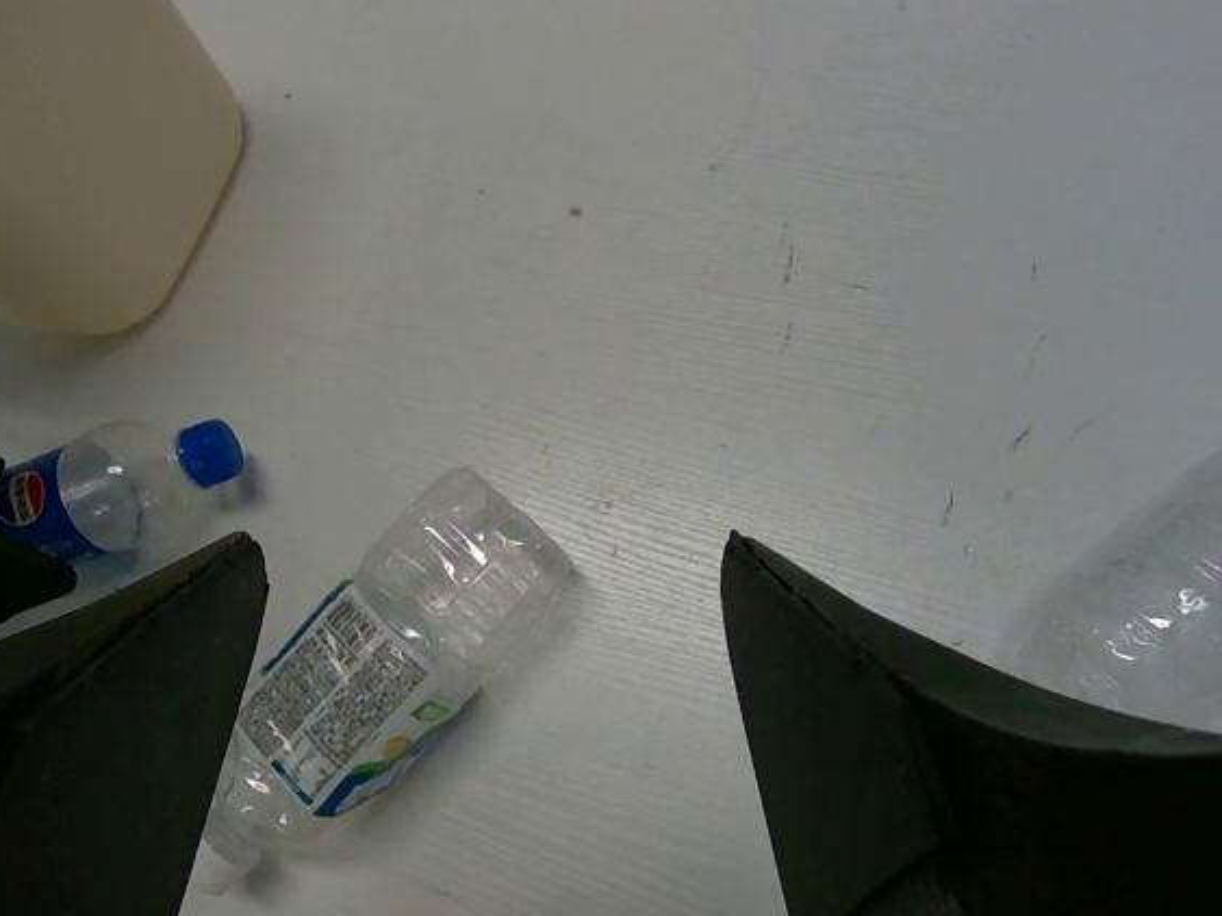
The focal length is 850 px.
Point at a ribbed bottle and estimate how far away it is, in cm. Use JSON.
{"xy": [374, 687], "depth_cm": 32.0}
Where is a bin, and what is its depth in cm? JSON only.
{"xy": [7, 120], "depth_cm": 36.3}
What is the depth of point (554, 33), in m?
0.48
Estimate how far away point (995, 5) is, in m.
0.42
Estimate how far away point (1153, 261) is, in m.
0.36
